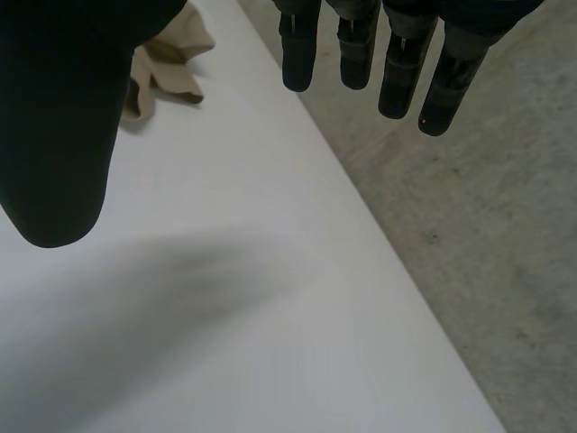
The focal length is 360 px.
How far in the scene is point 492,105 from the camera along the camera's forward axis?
22.15 inches

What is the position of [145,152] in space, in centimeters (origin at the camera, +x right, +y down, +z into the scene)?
(-14.0, -6.1, 35.6)

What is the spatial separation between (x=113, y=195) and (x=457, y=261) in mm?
548

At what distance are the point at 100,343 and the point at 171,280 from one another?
0.246ft

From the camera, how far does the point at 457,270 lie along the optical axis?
24.01 inches

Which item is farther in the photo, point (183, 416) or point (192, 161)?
point (192, 161)

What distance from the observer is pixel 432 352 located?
0.547 metres

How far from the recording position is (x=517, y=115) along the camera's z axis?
545 millimetres

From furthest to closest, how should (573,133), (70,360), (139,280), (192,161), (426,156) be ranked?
(426,156), (573,133), (192,161), (139,280), (70,360)

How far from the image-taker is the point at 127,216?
298 millimetres

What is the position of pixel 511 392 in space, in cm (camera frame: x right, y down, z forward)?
(36.9, 29.2, 57.3)

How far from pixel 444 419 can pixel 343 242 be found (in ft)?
0.877

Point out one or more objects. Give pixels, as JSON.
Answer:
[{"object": "shorts", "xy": [167, 59]}]

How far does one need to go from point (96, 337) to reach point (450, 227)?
1.850ft

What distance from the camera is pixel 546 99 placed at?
52.3cm

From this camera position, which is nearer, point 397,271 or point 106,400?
point 106,400

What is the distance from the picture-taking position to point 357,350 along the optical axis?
0.407 metres

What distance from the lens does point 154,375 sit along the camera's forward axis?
237mm
